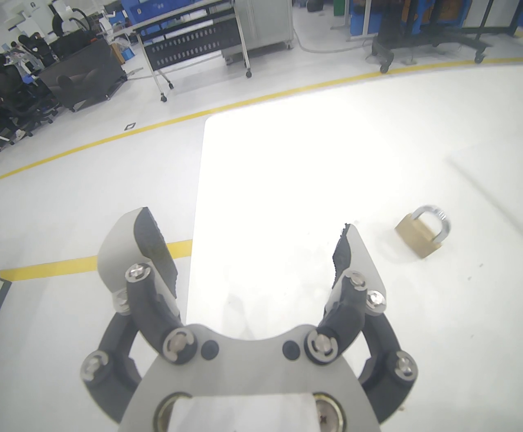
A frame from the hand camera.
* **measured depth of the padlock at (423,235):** 19.5 cm
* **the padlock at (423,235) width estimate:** 4.1 cm
